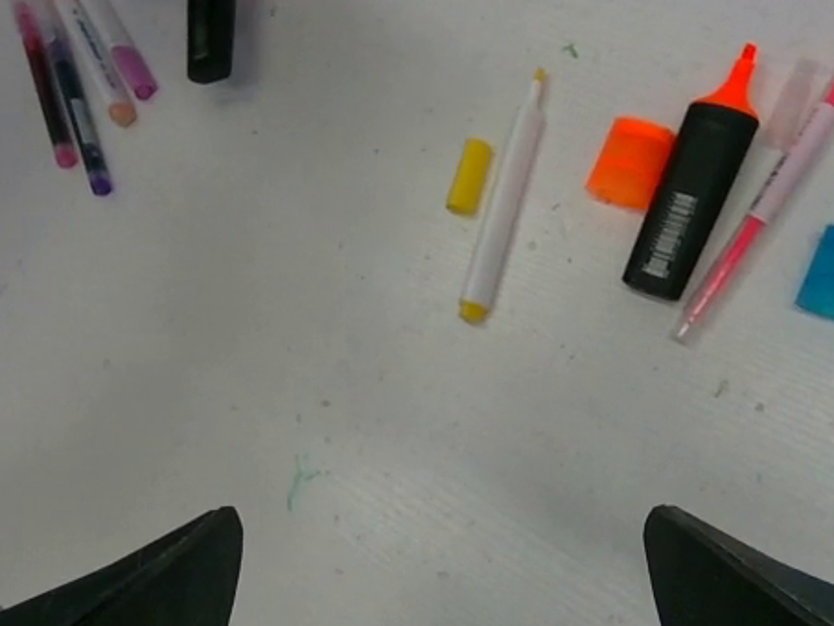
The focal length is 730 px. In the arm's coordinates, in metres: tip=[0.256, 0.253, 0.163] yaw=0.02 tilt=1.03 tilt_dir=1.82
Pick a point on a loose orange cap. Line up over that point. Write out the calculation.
Loose orange cap: at (636, 161)
Spot straight below the gripper: (579, 486)
Error right in the image ≈ 0.027 m
Error up in the image ≈ 0.126 m
Image right, in the arm's axes = (cos(yaw), sin(yaw)) = (cos(0.02), sin(0.02)) = (1.000, 0.020)
Image up, in the arm's axes = (-sin(yaw), cos(yaw)) = (-0.020, 1.000)
Move = error right · image right + error up · image up = 0.027 · (1.000, 0.020) + 0.126 · (-0.020, 1.000) = (0.024, 0.127) m
Goal = tip + move = (0.256, 0.253) + (0.024, 0.127) = (0.280, 0.380) m
Length of the move = √(0.024² + 0.127²) = 0.129 m
Lined up already (within 0.02 m)? 0.129 ≥ 0.02, so no
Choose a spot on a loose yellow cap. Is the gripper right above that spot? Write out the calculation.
Loose yellow cap: at (470, 175)
Spot straight below the gripper: (579, 486)
Error right in the image ≈ -0.043 m
Error up in the image ≈ 0.133 m
Image right, in the arm's axes = (cos(yaw), sin(yaw)) = (cos(0.02), sin(0.02)) = (1.000, 0.020)
Image up, in the arm's axes = (-sin(yaw), cos(yaw)) = (-0.020, 1.000)
Move = error right · image right + error up · image up = -0.043 · (1.000, 0.020) + 0.133 · (-0.020, 1.000) = (-0.046, 0.132) m
Goal = tip + move = (0.256, 0.253) + (-0.046, 0.132) = (0.210, 0.385) m
Length of the move = √((-0.046)² + 0.132²) = 0.140 m
Lined up (within 0.02 m)? 0.140 ≥ 0.02, so no
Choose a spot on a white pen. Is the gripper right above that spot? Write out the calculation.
White pen: at (503, 199)
Spot straight below the gripper: (579, 486)
Error right in the image ≈ -0.030 m
Error up in the image ≈ 0.121 m
Image right, in the arm's axes = (cos(yaw), sin(yaw)) = (cos(0.02), sin(0.02)) = (1.000, 0.020)
Image up, in the arm's axes = (-sin(yaw), cos(yaw)) = (-0.020, 1.000)
Move = error right · image right + error up · image up = -0.030 · (1.000, 0.020) + 0.121 · (-0.020, 1.000) = (-0.032, 0.120) m
Goal = tip + move = (0.256, 0.253) + (-0.032, 0.120) = (0.224, 0.373) m
Length of the move = √((-0.032)² + 0.120²) = 0.124 m
Lined up (within 0.02 m)? 0.124 ≥ 0.02, so no
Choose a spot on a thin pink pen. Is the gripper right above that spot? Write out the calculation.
Thin pink pen: at (776, 179)
Spot straight below the gripper: (579, 486)
Error right in the image ≈ 0.077 m
Error up in the image ≈ 0.113 m
Image right, in the arm's axes = (cos(yaw), sin(yaw)) = (cos(0.02), sin(0.02)) = (1.000, 0.020)
Image up, in the arm's axes = (-sin(yaw), cos(yaw)) = (-0.020, 1.000)
Move = error right · image right + error up · image up = 0.077 · (1.000, 0.020) + 0.113 · (-0.020, 1.000) = (0.075, 0.115) m
Goal = tip + move = (0.256, 0.253) + (0.075, 0.115) = (0.331, 0.368) m
Length of the move = √(0.075² + 0.115²) = 0.137 m
Lined up (within 0.02 m)? 0.137 ≥ 0.02, so no
